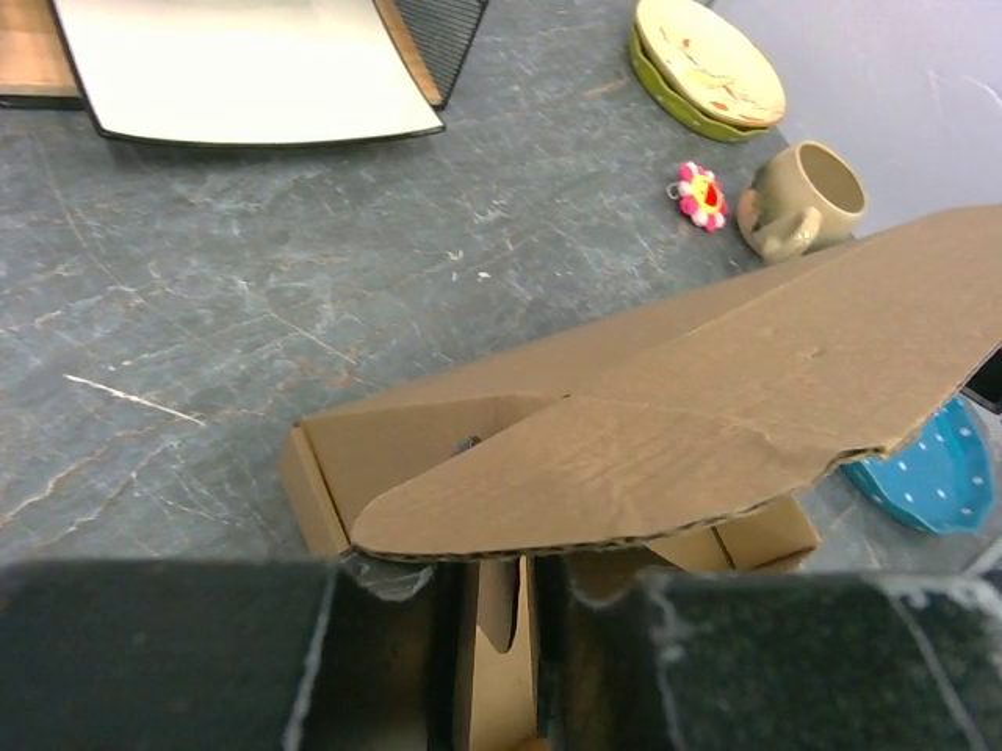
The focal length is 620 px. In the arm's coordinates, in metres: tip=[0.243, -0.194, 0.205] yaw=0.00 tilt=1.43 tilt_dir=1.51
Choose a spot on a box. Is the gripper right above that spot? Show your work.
Box: pixel (666, 426)
Going straight down, the gripper lands at: (503, 454)
Error right in the image ≈ 0.006 m
Error up in the image ≈ -0.016 m, after correcting for the viewing angle (in raw pixels, the point is above the landing spot)
Image right, in the arm's axes = (cos(yaw), sin(yaw)) = (cos(0.00), sin(0.00)) = (1.000, 0.000)
Image up, in the arm's axes = (-sin(yaw), cos(yaw)) = (0.000, 1.000)
Move = error right × image right + error up × image up = 0.006 × (1.000, 0.000) + (-0.016) × (0.000, 1.000) = (0.006, -0.016) m
Goal = tip + move = (0.243, -0.194) + (0.006, -0.016) = (0.249, -0.210) m
Length of the move = √(0.006² + (-0.016)²) = 0.017 m
Lined up (within 0.02 m)? 0.017 < 0.02, so yes
